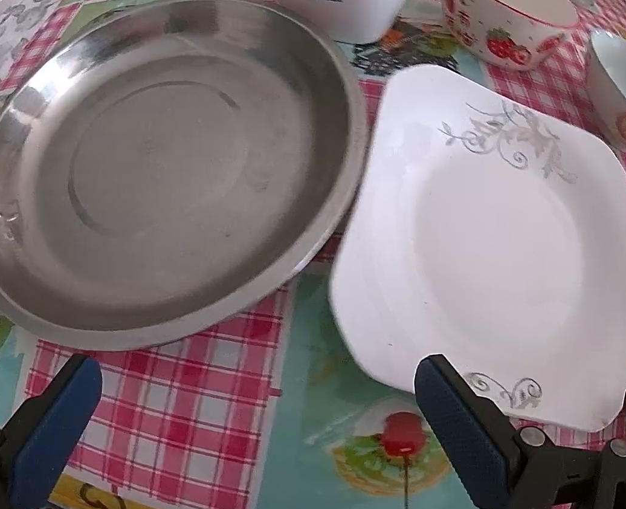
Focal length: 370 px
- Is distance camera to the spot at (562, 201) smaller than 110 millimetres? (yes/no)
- No.
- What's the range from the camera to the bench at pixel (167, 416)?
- The image puts the bench at pixel (167, 416) at a depth of 143 millimetres.
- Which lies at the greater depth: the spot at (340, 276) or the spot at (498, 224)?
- Looking at the spot at (340, 276) and the spot at (498, 224), the one further back is the spot at (498, 224).
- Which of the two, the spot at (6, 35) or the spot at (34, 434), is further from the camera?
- Looking at the spot at (6, 35) and the spot at (34, 434), the one further back is the spot at (6, 35).
